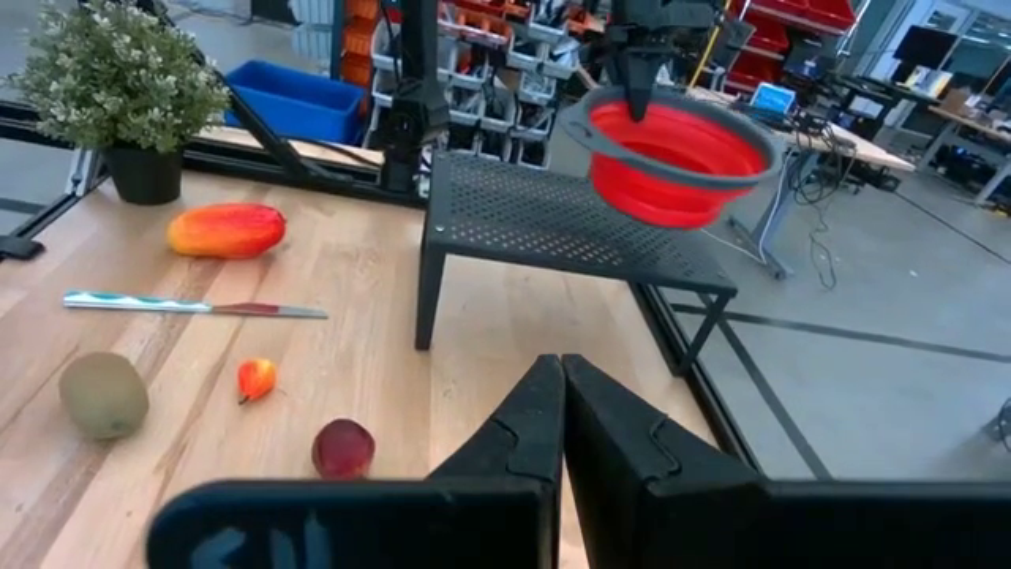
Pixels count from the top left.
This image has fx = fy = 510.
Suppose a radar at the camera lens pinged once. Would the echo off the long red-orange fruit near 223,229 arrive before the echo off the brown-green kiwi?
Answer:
no
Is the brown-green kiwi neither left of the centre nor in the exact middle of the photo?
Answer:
no
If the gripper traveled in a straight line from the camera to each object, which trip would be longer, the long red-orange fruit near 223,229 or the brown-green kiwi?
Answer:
the long red-orange fruit
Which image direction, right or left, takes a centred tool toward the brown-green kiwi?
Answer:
left
